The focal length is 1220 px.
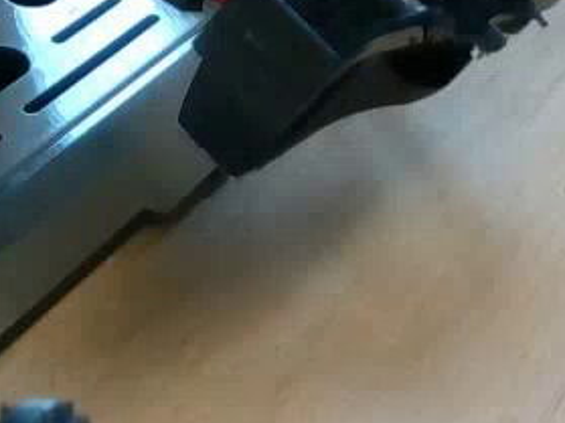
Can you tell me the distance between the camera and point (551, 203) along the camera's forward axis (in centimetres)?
46.9

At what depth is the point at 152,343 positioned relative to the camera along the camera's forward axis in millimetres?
395

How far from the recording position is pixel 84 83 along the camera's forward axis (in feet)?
1.29

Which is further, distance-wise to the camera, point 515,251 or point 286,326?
point 515,251

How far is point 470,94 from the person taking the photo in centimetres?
51.1

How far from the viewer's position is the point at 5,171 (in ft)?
1.18

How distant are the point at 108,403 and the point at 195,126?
0.12 meters

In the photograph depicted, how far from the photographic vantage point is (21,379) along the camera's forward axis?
1.242ft

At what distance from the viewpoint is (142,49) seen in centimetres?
40.8

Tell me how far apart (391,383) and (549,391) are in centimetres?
5.3

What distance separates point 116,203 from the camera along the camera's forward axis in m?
0.39

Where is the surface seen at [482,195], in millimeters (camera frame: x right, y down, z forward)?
(77, -6, 467)

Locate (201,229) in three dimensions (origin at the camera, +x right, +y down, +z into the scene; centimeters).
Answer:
(-2.8, 0.6, 43.4)

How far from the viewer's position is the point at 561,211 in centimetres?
46.6

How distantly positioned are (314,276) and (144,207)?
2.54 inches

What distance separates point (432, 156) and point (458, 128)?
23 millimetres

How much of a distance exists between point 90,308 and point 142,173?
1.88 inches

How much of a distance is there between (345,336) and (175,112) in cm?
9.3

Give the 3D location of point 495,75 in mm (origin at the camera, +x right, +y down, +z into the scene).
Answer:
(91, -58, 523)

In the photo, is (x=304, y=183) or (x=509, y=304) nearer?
(x=509, y=304)
